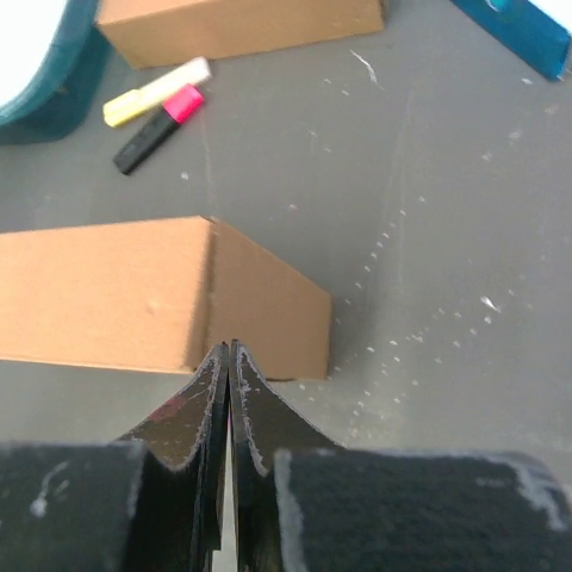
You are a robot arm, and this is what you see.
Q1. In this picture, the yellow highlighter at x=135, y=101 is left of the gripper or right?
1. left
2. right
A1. 1

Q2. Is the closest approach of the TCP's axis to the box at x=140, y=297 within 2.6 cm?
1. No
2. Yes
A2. 1

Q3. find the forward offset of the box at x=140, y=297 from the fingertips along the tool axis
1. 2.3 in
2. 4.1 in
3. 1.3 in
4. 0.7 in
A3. 3

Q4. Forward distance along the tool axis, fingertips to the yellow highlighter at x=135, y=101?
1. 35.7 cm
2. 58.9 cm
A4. 1

